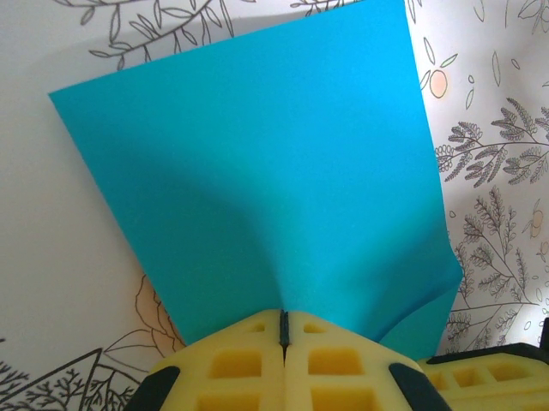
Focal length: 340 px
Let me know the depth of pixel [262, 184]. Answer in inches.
3.4 in
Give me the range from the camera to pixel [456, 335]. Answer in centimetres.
14.2 cm
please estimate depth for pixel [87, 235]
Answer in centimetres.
6.9 cm
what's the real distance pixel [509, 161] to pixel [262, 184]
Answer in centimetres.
11.9 cm
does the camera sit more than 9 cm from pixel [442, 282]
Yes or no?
yes
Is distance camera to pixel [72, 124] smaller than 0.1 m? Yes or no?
yes
